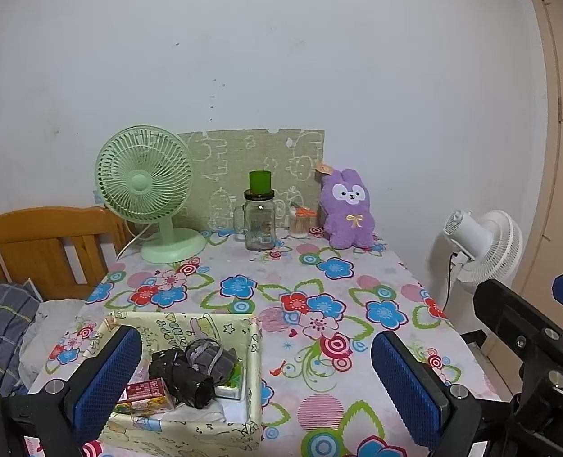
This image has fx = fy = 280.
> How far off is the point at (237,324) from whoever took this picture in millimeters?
310 mm
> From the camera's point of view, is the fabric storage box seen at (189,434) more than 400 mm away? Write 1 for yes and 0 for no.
0
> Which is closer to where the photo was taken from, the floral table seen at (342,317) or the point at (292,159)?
the floral table seen at (342,317)
